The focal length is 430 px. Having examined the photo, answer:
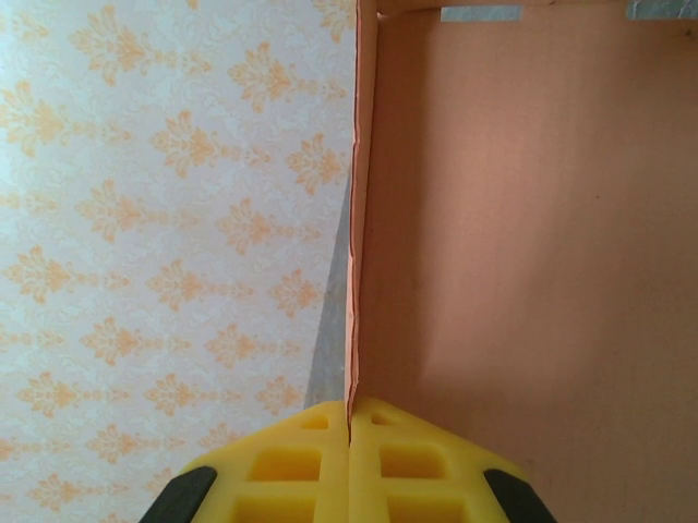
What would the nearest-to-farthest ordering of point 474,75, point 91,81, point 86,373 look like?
1. point 474,75
2. point 91,81
3. point 86,373

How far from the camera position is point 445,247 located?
116 millimetres

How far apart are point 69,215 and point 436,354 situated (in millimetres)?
397

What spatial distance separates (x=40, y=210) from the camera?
384mm

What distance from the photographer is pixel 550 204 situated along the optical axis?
0.382 ft

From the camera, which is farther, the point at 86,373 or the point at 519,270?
the point at 86,373

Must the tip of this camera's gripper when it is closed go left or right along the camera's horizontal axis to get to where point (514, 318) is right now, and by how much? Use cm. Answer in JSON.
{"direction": "right", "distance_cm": 4.5}

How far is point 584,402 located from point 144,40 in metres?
0.399

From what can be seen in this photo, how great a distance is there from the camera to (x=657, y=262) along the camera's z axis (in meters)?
0.119

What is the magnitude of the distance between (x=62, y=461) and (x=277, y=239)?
1.197ft

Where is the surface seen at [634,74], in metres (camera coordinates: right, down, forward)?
(0.082, -0.053, 0.121)

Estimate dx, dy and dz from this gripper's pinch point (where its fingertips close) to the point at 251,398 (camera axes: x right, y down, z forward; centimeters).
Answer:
(-11.4, 13.1, 42.7)

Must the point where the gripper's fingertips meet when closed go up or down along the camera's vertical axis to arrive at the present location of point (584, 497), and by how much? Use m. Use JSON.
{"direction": "down", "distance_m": 0.032}

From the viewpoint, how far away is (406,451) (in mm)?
71

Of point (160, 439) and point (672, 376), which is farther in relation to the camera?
point (160, 439)

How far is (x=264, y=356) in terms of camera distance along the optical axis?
502 millimetres

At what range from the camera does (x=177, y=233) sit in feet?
1.387

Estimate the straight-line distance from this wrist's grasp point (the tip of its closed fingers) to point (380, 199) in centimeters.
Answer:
5.7

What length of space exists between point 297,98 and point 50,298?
30.8 centimetres

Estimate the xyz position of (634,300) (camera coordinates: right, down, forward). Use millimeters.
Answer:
(81, 11, 119)

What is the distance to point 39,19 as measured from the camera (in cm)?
33.1

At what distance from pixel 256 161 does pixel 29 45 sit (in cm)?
19.6

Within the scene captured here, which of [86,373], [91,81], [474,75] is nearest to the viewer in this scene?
[474,75]

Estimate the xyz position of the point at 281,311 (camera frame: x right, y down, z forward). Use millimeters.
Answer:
(-69, 55, 484)

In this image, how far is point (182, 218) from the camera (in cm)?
41.8

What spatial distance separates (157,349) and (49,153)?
22.0 centimetres

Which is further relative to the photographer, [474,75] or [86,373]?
[86,373]
